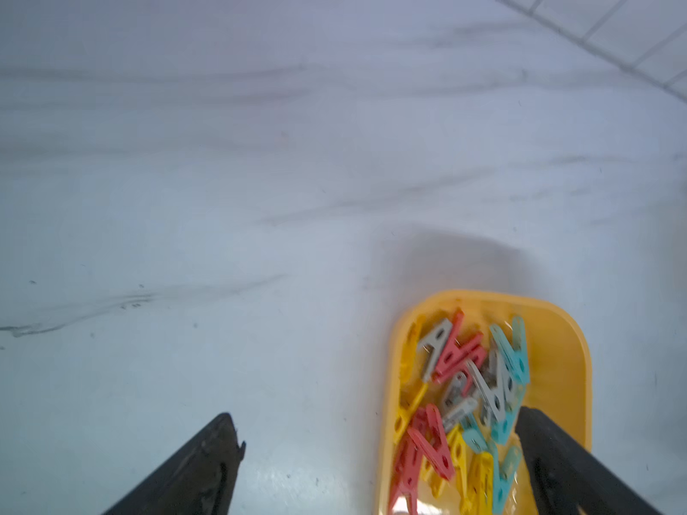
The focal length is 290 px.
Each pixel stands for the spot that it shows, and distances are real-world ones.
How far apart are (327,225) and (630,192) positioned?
0.346 meters

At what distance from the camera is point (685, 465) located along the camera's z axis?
28.4 cm

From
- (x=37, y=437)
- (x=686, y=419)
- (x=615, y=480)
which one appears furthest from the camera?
(x=686, y=419)

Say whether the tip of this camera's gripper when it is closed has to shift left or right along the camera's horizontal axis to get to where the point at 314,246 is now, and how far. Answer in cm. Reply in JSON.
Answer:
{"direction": "left", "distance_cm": 3.2}

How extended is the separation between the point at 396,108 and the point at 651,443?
42.5 centimetres

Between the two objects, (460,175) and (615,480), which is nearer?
(615,480)

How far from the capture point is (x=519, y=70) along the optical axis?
30.0 centimetres

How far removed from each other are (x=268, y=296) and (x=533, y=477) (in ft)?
0.694

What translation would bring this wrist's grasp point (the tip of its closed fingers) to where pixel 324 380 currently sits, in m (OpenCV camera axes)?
(-0.023, 0.049, 0.157)

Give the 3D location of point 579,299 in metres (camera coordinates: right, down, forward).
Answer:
(0.249, 0.042, 0.285)

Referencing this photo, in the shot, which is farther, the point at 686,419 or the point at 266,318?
the point at 686,419

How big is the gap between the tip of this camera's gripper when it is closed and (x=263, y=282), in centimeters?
17.8

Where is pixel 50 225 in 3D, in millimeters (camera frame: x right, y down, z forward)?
(-223, -23, 241)

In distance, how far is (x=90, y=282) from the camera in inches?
9.45

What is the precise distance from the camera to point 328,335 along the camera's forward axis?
0.255 metres

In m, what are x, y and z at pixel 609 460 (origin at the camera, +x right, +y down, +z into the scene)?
(0.275, 0.197, 0.275)

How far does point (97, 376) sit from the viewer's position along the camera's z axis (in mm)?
235

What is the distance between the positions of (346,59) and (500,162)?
0.596 ft

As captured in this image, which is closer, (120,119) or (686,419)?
(120,119)

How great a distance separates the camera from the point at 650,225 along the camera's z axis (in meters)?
0.302

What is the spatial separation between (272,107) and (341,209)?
0.106 meters

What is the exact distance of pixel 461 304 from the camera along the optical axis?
23.5 cm

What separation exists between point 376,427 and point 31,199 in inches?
12.71

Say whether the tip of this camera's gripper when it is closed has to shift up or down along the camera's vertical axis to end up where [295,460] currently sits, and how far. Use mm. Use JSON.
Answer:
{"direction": "down", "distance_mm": 108}

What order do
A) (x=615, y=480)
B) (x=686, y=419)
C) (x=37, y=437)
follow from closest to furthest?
1. (x=615, y=480)
2. (x=37, y=437)
3. (x=686, y=419)

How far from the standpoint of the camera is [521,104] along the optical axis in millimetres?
297

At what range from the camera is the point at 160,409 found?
237 millimetres
